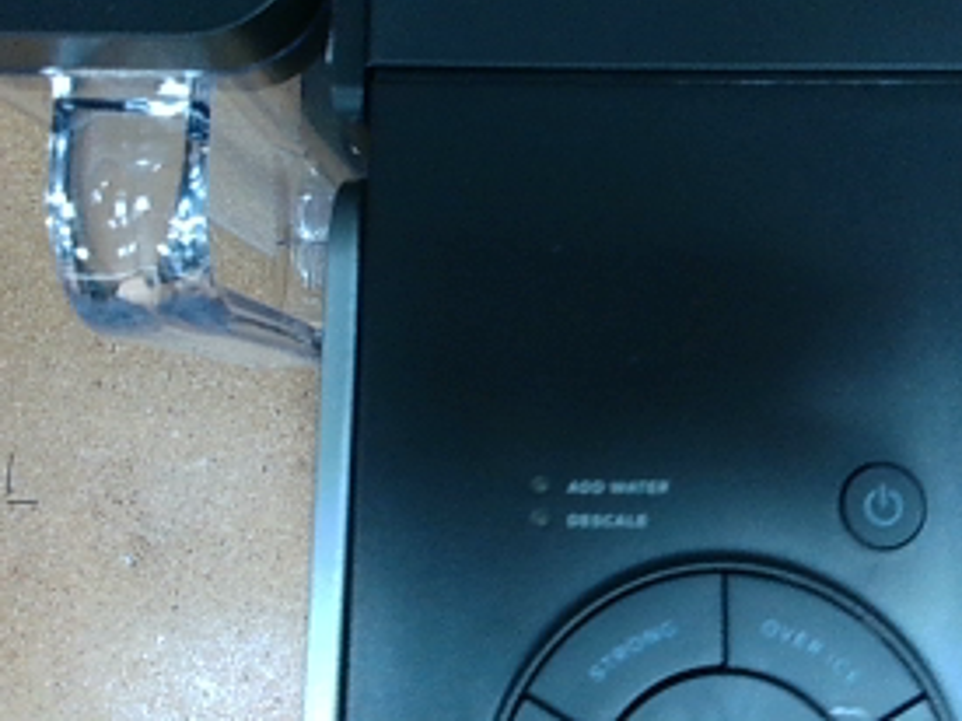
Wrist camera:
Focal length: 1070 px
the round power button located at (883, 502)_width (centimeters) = 1
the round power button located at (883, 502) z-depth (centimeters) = 16
